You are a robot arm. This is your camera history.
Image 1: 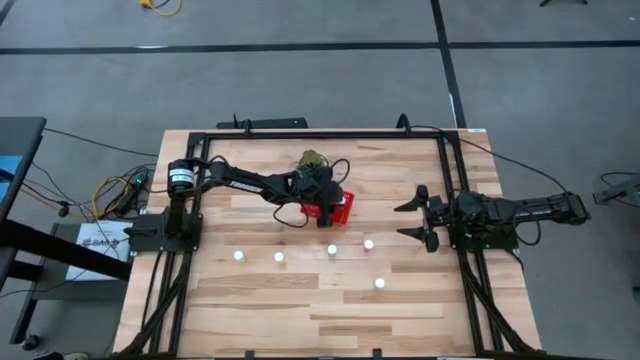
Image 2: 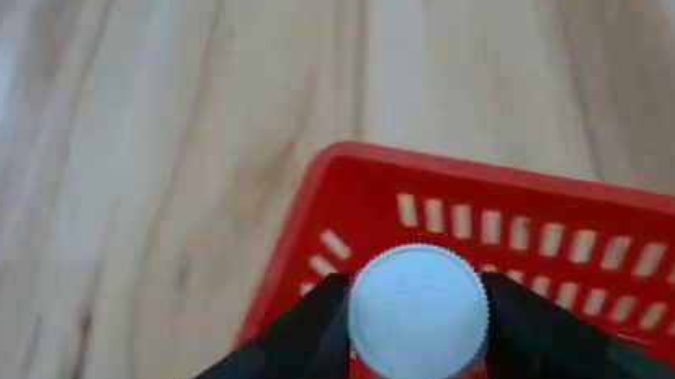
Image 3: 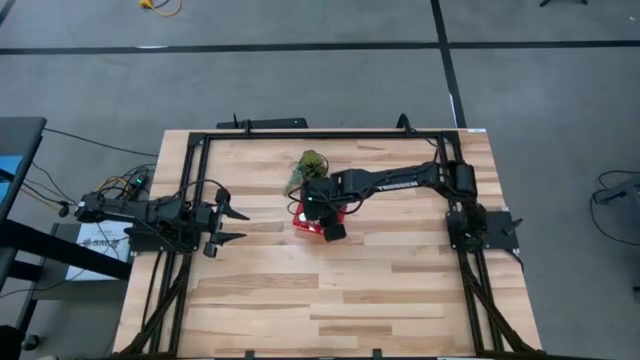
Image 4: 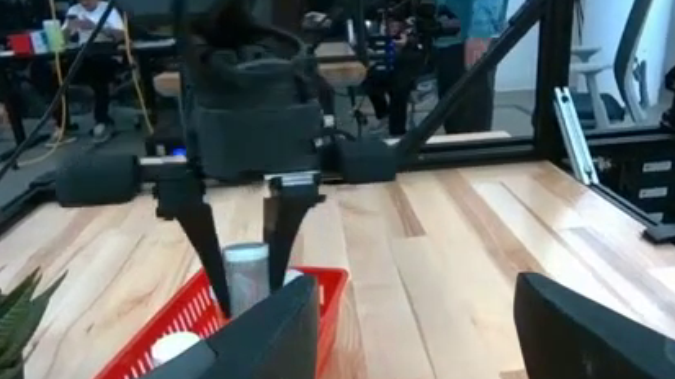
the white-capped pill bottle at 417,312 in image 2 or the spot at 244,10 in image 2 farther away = spot at 244,10 in image 2
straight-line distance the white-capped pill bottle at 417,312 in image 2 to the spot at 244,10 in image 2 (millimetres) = 195
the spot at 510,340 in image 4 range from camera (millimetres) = 385
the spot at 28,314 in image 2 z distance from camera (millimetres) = 200
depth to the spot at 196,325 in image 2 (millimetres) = 179
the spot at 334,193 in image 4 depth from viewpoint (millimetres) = 710
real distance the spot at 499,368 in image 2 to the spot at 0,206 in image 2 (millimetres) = 221
